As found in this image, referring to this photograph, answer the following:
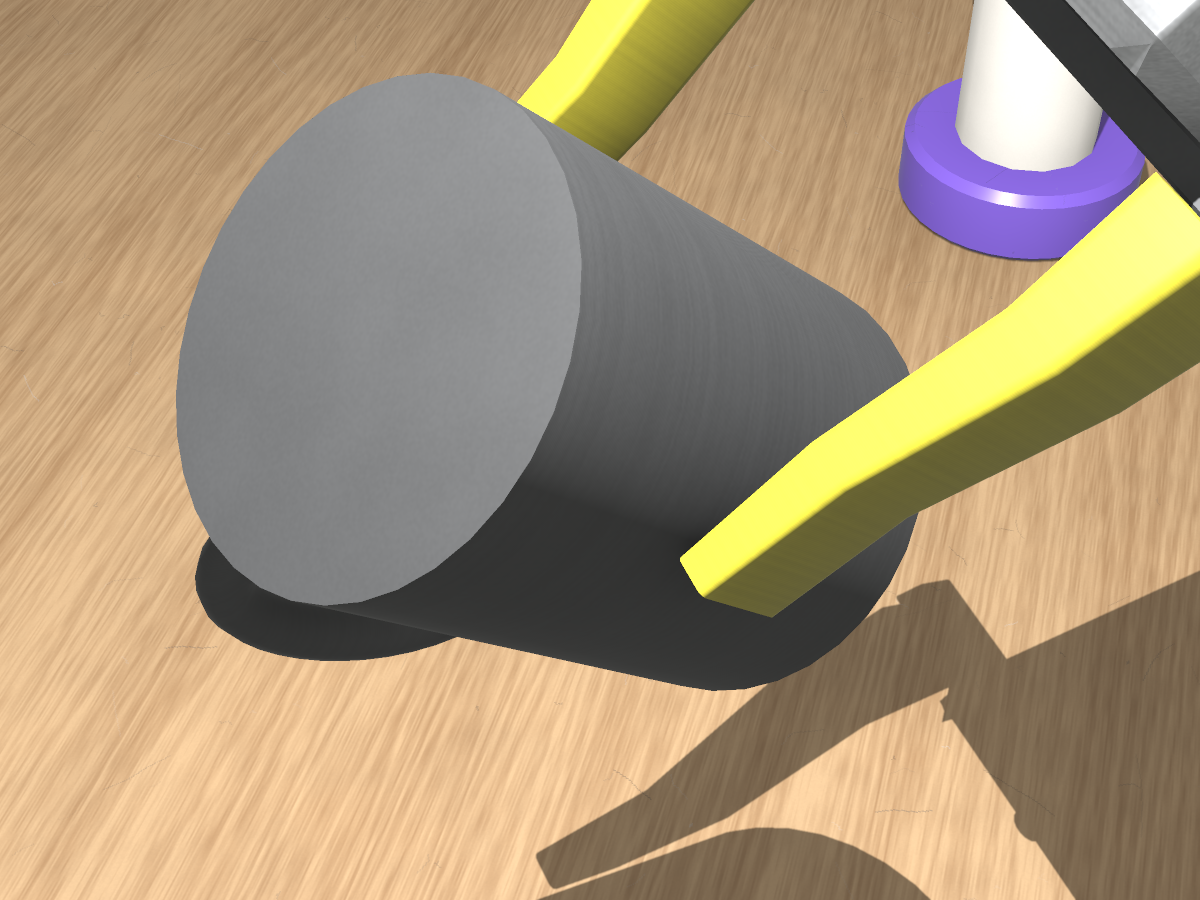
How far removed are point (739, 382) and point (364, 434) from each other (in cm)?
5.3

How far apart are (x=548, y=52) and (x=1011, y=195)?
270 mm

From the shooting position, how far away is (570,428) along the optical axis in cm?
23.2

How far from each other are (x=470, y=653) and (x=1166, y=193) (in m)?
0.46

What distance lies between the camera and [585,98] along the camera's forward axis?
293mm

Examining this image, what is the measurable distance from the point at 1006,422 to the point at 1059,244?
593mm

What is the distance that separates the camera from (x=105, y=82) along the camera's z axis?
3.029 ft

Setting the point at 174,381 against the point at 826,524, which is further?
the point at 174,381

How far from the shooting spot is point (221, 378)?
0.27 meters

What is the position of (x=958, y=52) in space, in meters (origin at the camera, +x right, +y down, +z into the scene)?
(0.184, -0.204, 0.941)

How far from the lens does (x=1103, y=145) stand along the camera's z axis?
81.9 centimetres

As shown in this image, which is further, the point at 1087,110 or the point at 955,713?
the point at 1087,110

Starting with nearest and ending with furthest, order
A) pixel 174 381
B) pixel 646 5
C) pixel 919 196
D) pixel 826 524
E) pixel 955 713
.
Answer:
pixel 826 524
pixel 646 5
pixel 955 713
pixel 174 381
pixel 919 196

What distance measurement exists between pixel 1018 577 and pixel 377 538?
0.47m

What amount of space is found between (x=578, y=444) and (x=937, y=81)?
732 mm

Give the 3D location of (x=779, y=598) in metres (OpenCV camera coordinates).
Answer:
(0.026, 0.022, 0.265)

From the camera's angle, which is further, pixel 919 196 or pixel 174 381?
pixel 919 196

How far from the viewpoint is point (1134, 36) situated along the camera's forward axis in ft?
0.70

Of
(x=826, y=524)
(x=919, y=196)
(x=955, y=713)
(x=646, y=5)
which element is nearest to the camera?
(x=826, y=524)

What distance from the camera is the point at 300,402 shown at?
0.26 m

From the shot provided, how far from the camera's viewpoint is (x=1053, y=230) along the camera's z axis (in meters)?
0.80

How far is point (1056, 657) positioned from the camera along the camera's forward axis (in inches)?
25.60

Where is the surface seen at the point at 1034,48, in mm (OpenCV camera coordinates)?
(181, -167, 764)
